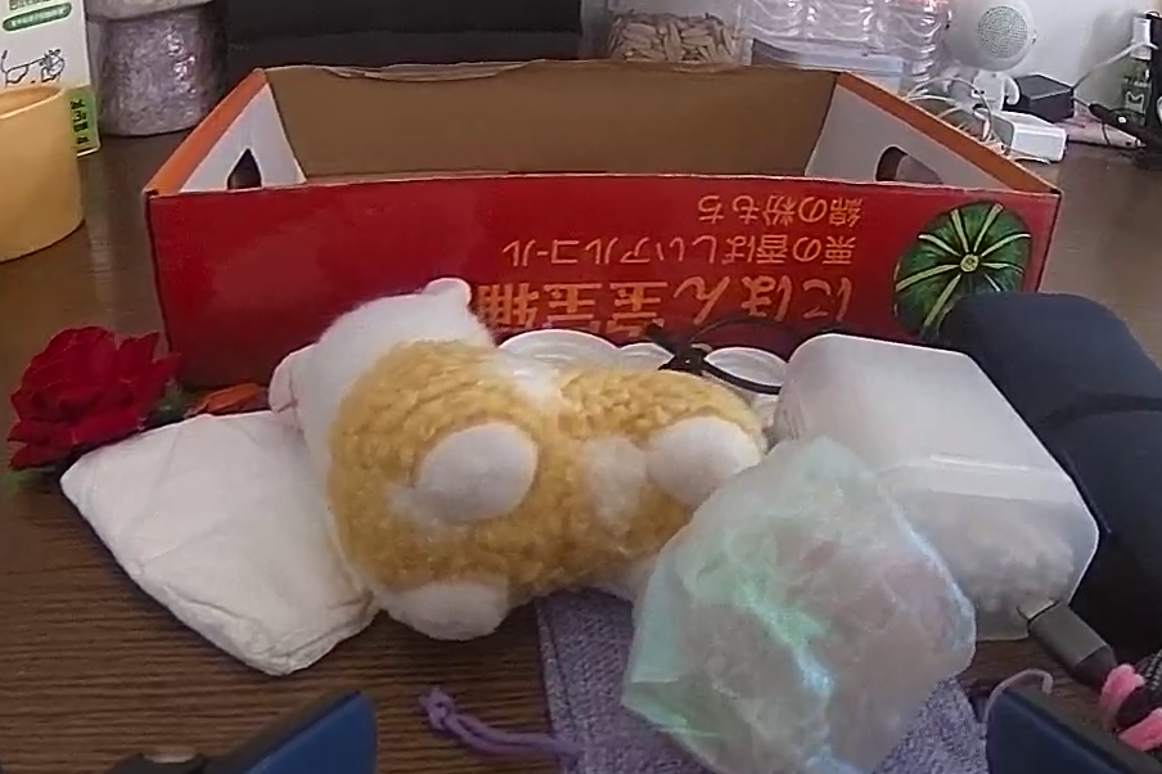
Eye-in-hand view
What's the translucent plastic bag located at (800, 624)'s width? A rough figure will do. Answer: ~2 in
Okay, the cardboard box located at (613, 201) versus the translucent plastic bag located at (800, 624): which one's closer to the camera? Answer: the translucent plastic bag
